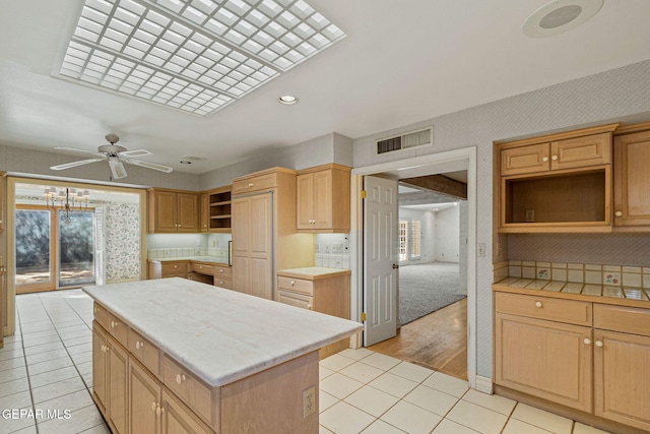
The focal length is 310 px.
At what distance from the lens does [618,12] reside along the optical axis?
1635 mm

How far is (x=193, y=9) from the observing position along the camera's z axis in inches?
63.1

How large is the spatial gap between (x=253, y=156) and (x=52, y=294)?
20.0ft

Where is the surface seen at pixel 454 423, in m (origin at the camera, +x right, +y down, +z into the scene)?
(0.94, 1.50, 2.24)

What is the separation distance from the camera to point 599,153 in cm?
228

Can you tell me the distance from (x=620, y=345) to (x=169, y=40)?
3497 mm

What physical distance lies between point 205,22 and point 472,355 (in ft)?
10.6

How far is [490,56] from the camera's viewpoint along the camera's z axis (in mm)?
2037

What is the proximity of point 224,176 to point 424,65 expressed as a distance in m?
4.15

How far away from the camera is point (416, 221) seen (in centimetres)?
1349

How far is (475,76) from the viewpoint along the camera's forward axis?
230 centimetres

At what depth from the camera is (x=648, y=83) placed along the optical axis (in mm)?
2064

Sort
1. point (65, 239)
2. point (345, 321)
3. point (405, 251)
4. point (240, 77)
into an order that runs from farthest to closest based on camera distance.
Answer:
point (405, 251), point (65, 239), point (240, 77), point (345, 321)

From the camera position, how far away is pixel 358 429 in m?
2.19

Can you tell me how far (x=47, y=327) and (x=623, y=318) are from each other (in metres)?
6.59

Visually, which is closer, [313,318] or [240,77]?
[313,318]

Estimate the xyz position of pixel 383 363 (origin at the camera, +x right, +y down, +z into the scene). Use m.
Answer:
(0.62, 1.55, 3.26)

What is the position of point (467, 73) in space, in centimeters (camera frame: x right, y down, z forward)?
(105, -105, 225)

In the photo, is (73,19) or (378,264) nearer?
(73,19)

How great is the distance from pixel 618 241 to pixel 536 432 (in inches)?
63.6

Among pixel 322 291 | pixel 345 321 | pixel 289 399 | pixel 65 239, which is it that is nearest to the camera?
pixel 289 399

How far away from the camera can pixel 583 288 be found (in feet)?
7.97

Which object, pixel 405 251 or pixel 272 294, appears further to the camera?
pixel 405 251
